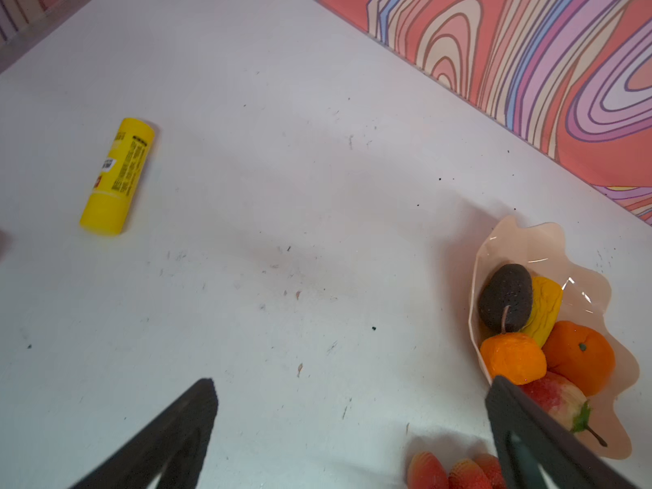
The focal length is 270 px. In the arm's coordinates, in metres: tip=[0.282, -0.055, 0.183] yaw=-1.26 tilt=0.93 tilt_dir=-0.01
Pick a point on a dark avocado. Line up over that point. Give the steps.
Dark avocado: pixel (506, 296)
Going straight down, the gripper lands at: (267, 378)
Gap right in the image ≈ 0.242 m
Gap up in the image ≈ 0.073 m
Image right, in the arm's axes = (cos(yaw), sin(yaw)) = (cos(-1.26), sin(-1.26)) = (0.306, -0.952)
Image up, in the arm's axes = (-sin(yaw), cos(yaw)) = (0.952, 0.306)
Move = gap right * image right + gap up * image up = 0.242 * (0.306, -0.952) + 0.073 * (0.952, 0.306) = (0.144, -0.208) m
Target = tip + move = (0.282, -0.055) + (0.144, -0.208) = (0.426, -0.263) m
Length of the move = sqrt(0.144^2 + (-0.208)^2) = 0.253 m
Lined up before moving (within 0.02 m)? 0.253 >= 0.02, so no
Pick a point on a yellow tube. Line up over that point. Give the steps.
Yellow tube: pixel (119, 175)
Going straight down, the gripper lands at: (267, 378)
Gap right in the image ≈ -0.137 m
Gap up in the image ≈ 0.144 m
Image right, in the arm's axes = (cos(yaw), sin(yaw)) = (cos(-1.26), sin(-1.26)) = (0.306, -0.952)
Image up, in the arm's axes = (-sin(yaw), cos(yaw)) = (0.952, 0.306)
Move = gap right * image right + gap up * image up = -0.137 * (0.306, -0.952) + 0.144 * (0.952, 0.306) = (0.095, 0.174) m
Target = tip + move = (0.282, -0.055) + (0.095, 0.174) = (0.377, 0.119) m
Length of the move = sqrt(0.095^2 + 0.174^2) = 0.198 m
Lined up before moving (within 0.02 m)? 0.198 >= 0.02, so no
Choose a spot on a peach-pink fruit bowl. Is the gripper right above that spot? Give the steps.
Peach-pink fruit bowl: pixel (516, 236)
Going straight down, the gripper lands at: (267, 378)
Gap right in the image ≈ 0.297 m
Gap up in the image ≈ 0.153 m
Image right, in the arm's axes = (cos(yaw), sin(yaw)) = (cos(-1.26), sin(-1.26)) = (0.306, -0.952)
Image up, in the arm's axes = (-sin(yaw), cos(yaw)) = (0.952, 0.306)
Move = gap right * image right + gap up * image up = 0.297 * (0.306, -0.952) + 0.153 * (0.952, 0.306) = (0.237, -0.236) m
Target = tip + move = (0.282, -0.055) + (0.237, -0.236) = (0.519, -0.291) m
Length of the move = sqrt(0.237^2 + (-0.236)^2) = 0.334 m
Lined up (within 0.02 m)? 0.334 >= 0.02, so no
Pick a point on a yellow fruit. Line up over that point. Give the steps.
Yellow fruit: pixel (543, 305)
Going straight down, the gripper lands at: (267, 378)
Gap right in the image ≈ 0.307 m
Gap up in the image ≈ 0.069 m
Image right, in the arm's axes = (cos(yaw), sin(yaw)) = (cos(-1.26), sin(-1.26)) = (0.306, -0.952)
Image up, in the arm's axes = (-sin(yaw), cos(yaw)) = (0.952, 0.306)
Move = gap right * image right + gap up * image up = 0.307 * (0.306, -0.952) + 0.069 * (0.952, 0.306) = (0.160, -0.271) m
Target = tip + move = (0.282, -0.055) + (0.160, -0.271) = (0.442, -0.326) m
Length of the move = sqrt(0.160^2 + (-0.271)^2) = 0.315 m
Lined up before moving (within 0.02 m)? 0.315 >= 0.02, so no
